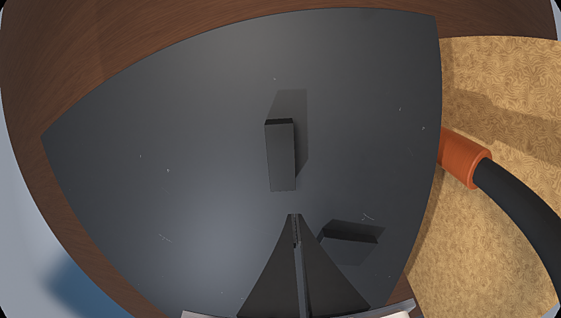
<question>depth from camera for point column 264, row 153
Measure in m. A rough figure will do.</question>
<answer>0.25 m.</answer>
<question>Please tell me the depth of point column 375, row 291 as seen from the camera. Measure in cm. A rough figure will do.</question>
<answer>42 cm.</answer>
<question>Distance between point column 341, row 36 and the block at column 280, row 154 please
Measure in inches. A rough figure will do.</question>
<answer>6 in.</answer>
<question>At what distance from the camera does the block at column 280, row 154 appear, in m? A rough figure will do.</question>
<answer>0.22 m.</answer>
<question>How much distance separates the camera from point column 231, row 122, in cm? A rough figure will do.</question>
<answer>23 cm.</answer>
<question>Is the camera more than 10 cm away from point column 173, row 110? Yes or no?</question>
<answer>Yes.</answer>
